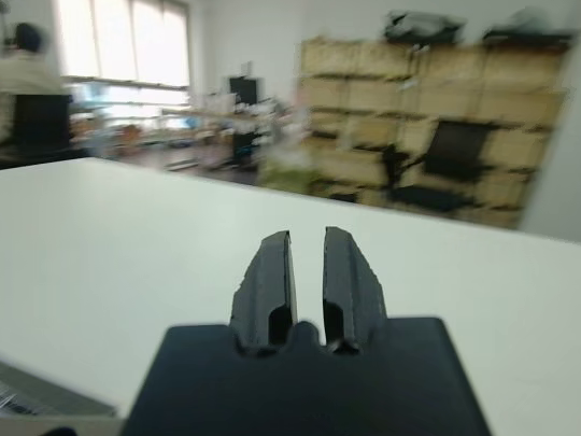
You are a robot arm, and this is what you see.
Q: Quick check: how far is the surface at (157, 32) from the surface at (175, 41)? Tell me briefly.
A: The surface at (175, 41) lies at a distance from the surface at (157, 32) of about 0.30 meters.
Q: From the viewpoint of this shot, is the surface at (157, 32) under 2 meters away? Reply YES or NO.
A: NO
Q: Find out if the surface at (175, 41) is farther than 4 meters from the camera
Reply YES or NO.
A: YES
